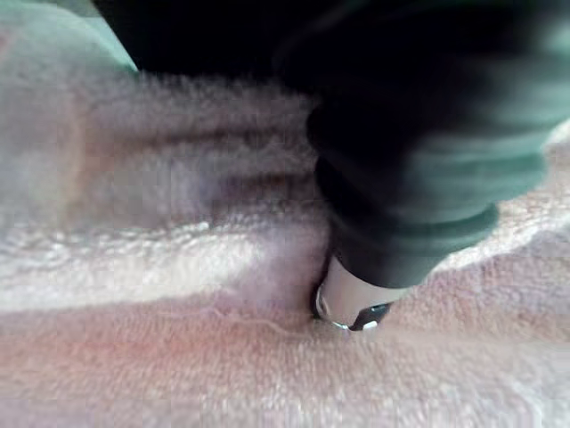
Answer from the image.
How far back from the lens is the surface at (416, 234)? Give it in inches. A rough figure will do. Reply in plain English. The distance between the lens and the surface at (416, 234) is 3 inches.
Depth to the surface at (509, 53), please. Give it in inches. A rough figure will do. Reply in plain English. In camera coordinates, the surface at (509, 53) has a depth of 2 inches.
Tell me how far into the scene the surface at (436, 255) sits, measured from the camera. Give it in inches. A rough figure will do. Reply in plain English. From the viewpoint of this photo, the surface at (436, 255) is 3 inches away.
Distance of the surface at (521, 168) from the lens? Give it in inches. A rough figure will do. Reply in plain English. Seen from the camera, the surface at (521, 168) lies at a depth of 2 inches.
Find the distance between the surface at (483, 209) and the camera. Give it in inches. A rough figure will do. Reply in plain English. The surface at (483, 209) is at a depth of 3 inches.
